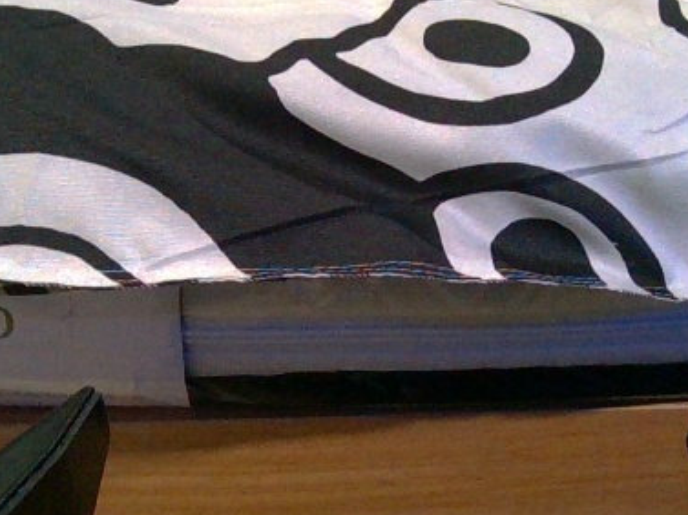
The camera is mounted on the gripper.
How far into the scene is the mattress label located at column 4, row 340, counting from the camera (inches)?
9.3

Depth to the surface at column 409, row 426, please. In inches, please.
10.2

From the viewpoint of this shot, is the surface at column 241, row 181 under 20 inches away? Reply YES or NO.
YES

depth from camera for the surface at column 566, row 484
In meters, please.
0.272

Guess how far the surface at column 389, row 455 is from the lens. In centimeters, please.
26.3

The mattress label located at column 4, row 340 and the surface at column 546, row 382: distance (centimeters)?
18.7

